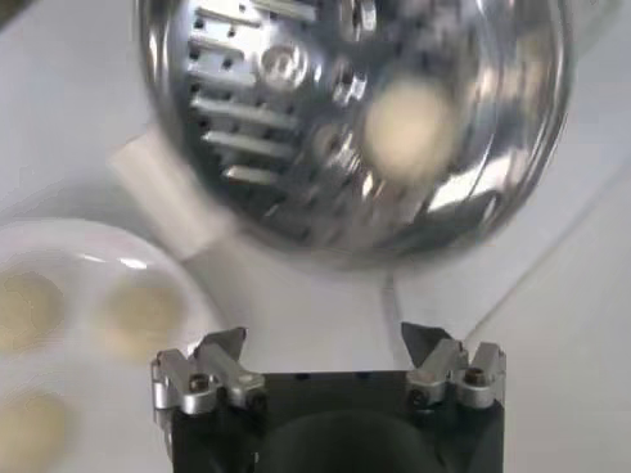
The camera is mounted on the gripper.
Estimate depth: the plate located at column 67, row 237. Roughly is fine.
The plate located at column 67, row 237 is at a depth of 419 millimetres.
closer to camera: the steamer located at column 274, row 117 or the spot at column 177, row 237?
Of the two, the steamer located at column 274, row 117 and the spot at column 177, row 237, the one nearest the camera is the spot at column 177, row 237.
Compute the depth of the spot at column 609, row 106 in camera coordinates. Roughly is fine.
Relative to the camera, the spot at column 609, row 106 sits at a depth of 578 millimetres.
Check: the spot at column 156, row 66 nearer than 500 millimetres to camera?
Yes.
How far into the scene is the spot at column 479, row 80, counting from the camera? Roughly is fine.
From the viewpoint of this photo, the spot at column 479, row 80 is 326 millimetres away.
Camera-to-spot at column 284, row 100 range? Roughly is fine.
The spot at column 284, row 100 is at a depth of 324 millimetres.
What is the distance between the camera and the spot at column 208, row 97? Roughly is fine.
The spot at column 208, row 97 appears at a camera distance of 315 millimetres.
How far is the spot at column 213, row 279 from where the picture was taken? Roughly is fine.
The spot at column 213, row 279 appears at a camera distance of 471 millimetres.
